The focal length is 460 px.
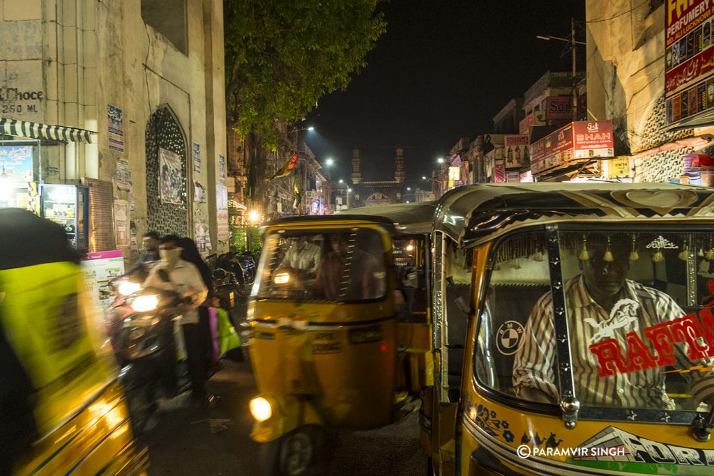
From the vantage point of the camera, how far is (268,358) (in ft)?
13.6

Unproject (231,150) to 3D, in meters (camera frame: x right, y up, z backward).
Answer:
(-7.06, 4.96, -25.69)

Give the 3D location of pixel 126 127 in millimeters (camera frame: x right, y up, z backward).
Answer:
(-5004, 2407, -9883)

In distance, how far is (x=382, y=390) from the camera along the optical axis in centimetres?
429

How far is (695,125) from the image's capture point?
31.2ft

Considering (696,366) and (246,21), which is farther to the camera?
(246,21)

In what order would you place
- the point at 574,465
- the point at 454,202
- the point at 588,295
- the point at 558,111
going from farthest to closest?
the point at 558,111 > the point at 454,202 > the point at 588,295 > the point at 574,465

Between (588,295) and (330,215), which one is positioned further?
(330,215)

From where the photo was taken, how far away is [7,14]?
8.33m

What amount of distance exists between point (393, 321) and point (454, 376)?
100cm

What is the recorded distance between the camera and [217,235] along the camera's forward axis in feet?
52.0

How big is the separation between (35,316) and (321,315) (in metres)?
2.49

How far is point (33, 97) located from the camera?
8.37 m

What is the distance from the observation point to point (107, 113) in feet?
29.7

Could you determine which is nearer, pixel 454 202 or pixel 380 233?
pixel 454 202

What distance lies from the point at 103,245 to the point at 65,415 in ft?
25.0

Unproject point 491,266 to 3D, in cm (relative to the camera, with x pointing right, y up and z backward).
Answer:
(68, -14, -229)

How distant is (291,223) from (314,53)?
1581 cm

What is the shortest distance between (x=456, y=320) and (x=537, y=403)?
6.78 feet

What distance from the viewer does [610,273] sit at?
244 centimetres

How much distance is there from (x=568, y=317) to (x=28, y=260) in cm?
249

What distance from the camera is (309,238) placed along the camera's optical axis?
184 inches

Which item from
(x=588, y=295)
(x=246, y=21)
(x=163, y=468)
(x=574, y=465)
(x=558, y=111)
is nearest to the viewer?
(x=574, y=465)
